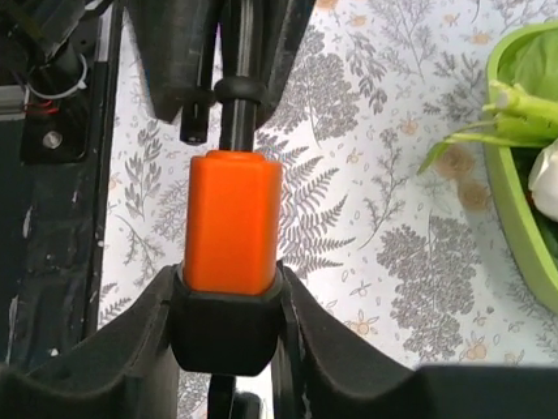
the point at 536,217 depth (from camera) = 42.3 cm
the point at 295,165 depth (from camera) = 50.5 cm
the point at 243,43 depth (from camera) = 10.3 cm
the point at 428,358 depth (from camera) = 43.4 cm
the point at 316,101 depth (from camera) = 53.5 cm
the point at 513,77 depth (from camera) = 45.9 cm
